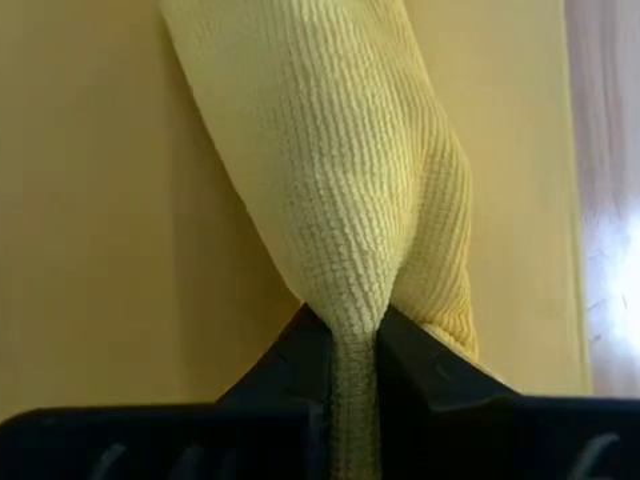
Operator: distance from pixel (544,230) to the basket at (35,212)?
Robot: 17.5 cm
Operator: What's the range from the camera to the yellow towel at (343,300)?
Robot: 9.3 cm
Operator: depth from camera for the basket at (35,212)
Robot: 11.6 cm
Operator: Between pixel (204,176) and pixel (359,91), which is nearer the lens?
Robot: pixel (359,91)
Operator: Can you measure the yellow towel at (343,300) to pixel (460,446)?
Robot: 4.7 cm
Operator: What's farther from the viewpoint: pixel (544,230) or pixel (127,30)?
Robot: pixel (544,230)
Operator: Depth to pixel (460,446), please.
Robot: 4.8 cm
